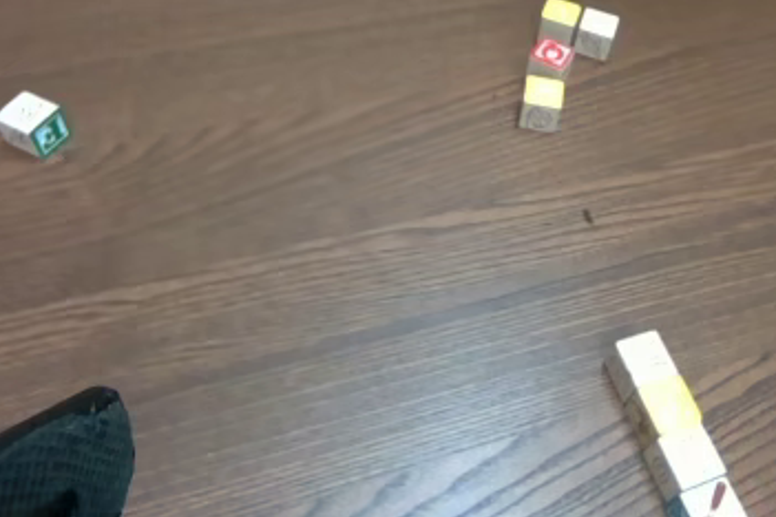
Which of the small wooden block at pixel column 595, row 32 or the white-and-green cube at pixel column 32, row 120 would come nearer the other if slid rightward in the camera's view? the white-and-green cube
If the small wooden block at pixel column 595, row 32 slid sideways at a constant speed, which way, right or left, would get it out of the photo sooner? right
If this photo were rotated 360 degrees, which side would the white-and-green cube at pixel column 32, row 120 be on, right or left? left
